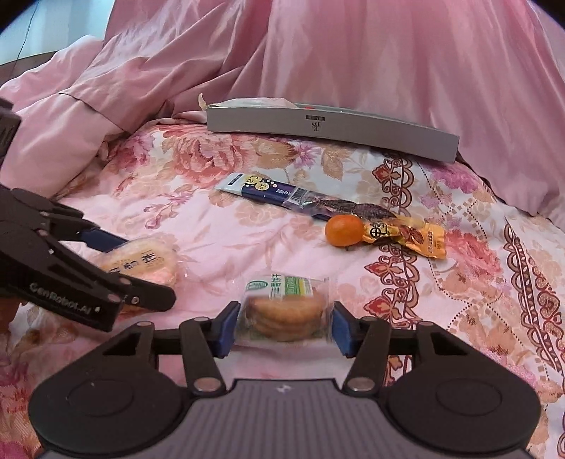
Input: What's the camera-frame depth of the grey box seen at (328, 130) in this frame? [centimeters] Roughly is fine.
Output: 29 cm
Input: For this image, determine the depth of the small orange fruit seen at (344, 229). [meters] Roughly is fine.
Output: 0.23 m
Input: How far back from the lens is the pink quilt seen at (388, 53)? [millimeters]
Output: 399 mm
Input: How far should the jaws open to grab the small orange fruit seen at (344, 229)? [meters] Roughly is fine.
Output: 0.04 m
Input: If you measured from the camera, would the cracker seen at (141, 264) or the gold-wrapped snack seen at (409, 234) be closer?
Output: the cracker
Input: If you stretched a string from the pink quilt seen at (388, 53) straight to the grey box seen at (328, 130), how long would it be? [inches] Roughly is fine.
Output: 13 in
